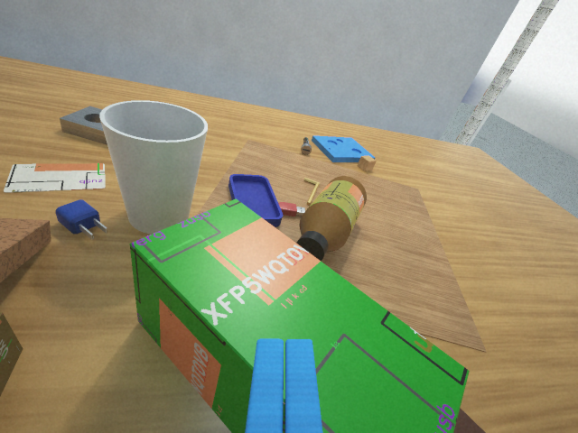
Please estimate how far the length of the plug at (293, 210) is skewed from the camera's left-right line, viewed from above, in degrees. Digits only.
4
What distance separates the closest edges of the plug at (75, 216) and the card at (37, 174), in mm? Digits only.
41
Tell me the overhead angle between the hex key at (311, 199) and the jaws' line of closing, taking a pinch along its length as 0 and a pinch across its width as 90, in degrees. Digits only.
73
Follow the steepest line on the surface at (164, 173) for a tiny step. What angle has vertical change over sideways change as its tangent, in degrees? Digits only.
83
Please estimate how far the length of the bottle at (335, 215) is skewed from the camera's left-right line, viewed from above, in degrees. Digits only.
65
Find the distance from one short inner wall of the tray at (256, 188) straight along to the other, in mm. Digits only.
87
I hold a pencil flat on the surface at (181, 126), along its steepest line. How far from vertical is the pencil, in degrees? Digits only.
7
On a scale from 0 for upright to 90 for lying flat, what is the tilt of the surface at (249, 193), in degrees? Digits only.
90
